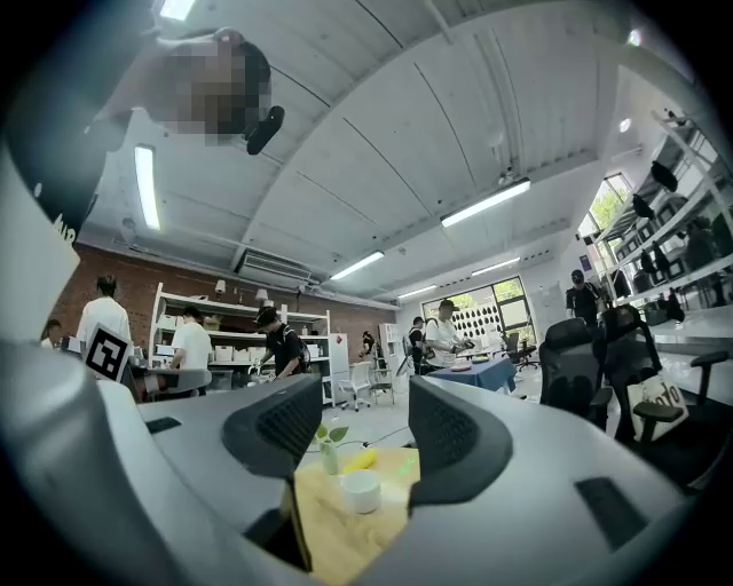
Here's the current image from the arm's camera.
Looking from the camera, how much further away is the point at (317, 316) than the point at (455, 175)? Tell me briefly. 1.80 m farther.
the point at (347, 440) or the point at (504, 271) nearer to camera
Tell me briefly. The point at (347, 440) is closest.
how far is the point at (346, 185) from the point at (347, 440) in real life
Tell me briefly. My estimate is 3.14 m.
